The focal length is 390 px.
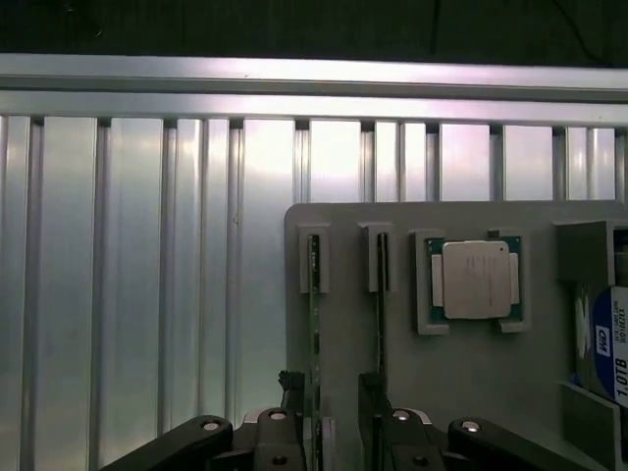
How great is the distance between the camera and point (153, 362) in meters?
0.227

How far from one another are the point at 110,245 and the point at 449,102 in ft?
0.734

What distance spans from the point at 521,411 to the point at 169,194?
245 millimetres

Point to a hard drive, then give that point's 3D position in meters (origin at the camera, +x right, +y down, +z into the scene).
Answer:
(603, 343), at (0.152, 0.054, 0.200)

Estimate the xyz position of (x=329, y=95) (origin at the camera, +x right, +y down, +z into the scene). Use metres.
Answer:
(0.010, -0.089, 0.238)

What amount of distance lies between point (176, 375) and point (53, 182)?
13.7 cm

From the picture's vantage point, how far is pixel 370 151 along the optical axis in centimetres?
23.7

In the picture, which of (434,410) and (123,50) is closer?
(434,410)

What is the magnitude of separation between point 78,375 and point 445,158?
25.5cm

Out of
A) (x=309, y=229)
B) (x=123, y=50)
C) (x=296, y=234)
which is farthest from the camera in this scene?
(x=123, y=50)

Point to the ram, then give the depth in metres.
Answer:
(314, 295), 0.207 metres

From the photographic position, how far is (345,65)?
0.237m

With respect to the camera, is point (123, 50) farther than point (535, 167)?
Yes

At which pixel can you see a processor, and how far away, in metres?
(476, 280), 0.212 metres

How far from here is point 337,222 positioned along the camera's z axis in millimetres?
226

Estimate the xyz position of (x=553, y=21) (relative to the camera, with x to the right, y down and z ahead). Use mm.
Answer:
(714, -649, 1132)

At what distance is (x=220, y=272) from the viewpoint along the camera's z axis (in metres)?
0.231

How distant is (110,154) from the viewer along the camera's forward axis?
0.232 meters

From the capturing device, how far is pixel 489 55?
111.4 cm

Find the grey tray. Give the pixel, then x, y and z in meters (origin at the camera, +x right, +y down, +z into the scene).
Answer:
[461, 393], at (0.086, 0.090, 0.223)

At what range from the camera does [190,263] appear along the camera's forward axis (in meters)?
0.230
